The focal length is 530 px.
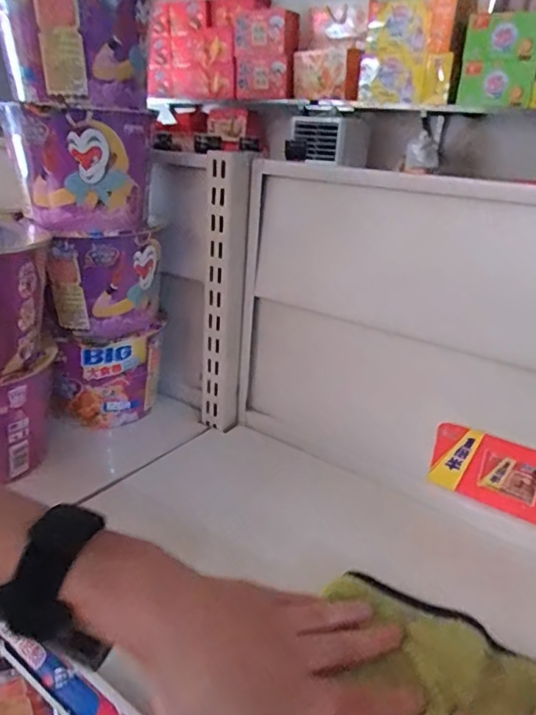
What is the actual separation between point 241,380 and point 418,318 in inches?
7.65

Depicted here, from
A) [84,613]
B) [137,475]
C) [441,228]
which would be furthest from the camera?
[137,475]

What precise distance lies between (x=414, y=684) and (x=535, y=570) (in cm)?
18.0

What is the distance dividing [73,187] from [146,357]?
19.0 cm

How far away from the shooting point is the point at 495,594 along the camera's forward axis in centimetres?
44.9

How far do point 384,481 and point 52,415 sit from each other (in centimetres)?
34.8

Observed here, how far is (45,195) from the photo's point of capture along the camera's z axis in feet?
1.594

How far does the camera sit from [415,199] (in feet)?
1.451

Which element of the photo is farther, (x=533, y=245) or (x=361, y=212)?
(x=361, y=212)

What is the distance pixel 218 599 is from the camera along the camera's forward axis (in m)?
0.271

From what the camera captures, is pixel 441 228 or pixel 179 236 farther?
pixel 179 236

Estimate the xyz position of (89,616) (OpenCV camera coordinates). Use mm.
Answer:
(-77, 112, 233)

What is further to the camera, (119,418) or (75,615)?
(119,418)

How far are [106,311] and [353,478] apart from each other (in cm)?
29.5

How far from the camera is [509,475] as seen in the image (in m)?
0.446

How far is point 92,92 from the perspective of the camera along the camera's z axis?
42.4 cm

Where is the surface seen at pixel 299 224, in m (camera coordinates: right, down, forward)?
(0.030, -0.127, 0.502)

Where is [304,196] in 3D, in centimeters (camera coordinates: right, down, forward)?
(3.3, -14.9, 48.6)

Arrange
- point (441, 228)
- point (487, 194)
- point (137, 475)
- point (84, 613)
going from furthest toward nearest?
1. point (137, 475)
2. point (441, 228)
3. point (487, 194)
4. point (84, 613)

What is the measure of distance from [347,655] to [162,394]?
0.393 meters

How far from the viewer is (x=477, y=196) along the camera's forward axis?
0.407 metres

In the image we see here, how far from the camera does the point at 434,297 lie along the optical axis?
49.8 centimetres

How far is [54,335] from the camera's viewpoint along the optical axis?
1.700ft
